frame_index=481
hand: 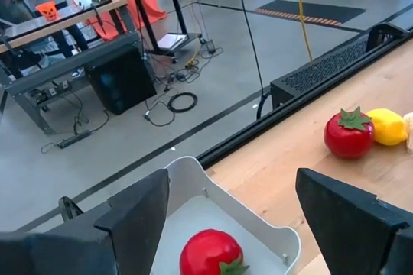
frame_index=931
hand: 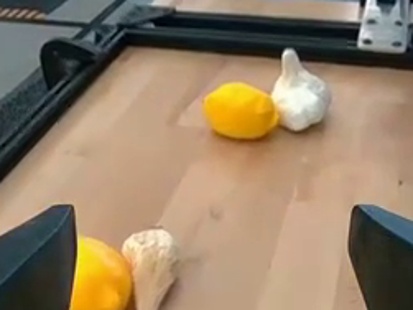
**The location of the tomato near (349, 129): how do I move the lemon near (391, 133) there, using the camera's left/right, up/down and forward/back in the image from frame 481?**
left: 67 millimeters, then up: 5 millimeters, then back: 12 millimeters

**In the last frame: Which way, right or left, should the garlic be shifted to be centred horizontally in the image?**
left

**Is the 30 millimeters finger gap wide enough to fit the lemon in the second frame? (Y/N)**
N

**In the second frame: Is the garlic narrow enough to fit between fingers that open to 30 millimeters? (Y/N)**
N

